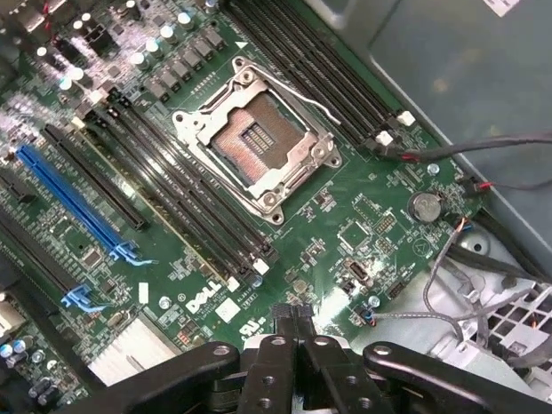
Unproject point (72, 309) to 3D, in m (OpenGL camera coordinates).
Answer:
(-0.135, -0.068, -0.230)

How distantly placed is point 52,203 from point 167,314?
10.7cm

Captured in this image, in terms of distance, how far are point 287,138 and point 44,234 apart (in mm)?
175

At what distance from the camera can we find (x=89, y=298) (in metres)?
0.230

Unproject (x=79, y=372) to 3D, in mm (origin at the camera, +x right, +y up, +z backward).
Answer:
(-127, -107, -223)

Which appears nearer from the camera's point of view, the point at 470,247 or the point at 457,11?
the point at 457,11

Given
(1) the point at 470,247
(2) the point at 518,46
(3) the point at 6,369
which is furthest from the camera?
(1) the point at 470,247

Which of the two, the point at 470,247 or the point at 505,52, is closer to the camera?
the point at 505,52

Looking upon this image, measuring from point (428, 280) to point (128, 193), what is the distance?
21.6 centimetres

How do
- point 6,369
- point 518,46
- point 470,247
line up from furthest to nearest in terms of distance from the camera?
point 470,247
point 6,369
point 518,46

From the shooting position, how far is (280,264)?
0.238 m

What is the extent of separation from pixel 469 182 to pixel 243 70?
0.171 metres

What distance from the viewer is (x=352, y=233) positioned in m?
0.241

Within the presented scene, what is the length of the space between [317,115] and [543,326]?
0.195m

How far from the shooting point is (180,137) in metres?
0.235

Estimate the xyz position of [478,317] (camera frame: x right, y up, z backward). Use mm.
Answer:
(146, -80, -250)

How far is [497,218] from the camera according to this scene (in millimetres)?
258

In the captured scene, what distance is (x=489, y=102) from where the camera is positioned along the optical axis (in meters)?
0.188

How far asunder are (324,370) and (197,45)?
0.714 feet

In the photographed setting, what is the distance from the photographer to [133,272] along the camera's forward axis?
23.2 cm

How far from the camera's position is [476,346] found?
0.544ft

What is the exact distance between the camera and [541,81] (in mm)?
155

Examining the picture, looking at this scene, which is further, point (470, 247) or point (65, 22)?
point (470, 247)
